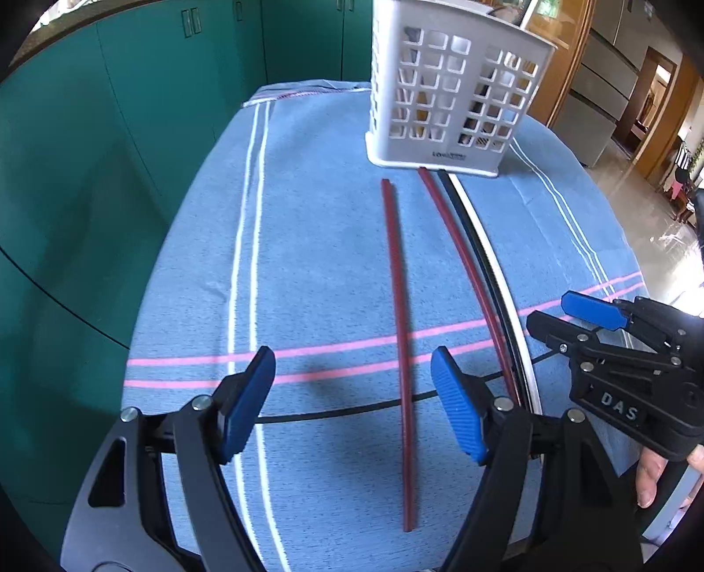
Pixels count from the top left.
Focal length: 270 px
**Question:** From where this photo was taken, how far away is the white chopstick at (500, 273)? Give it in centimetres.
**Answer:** 17.5

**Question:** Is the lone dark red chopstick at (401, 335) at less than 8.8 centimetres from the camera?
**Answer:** no

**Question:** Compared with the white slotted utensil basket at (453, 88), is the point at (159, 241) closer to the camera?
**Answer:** no

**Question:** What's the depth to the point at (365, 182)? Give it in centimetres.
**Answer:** 21.5

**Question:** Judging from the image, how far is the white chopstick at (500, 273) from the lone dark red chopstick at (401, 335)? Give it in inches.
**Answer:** 3.5

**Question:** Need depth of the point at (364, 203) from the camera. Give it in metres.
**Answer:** 0.203

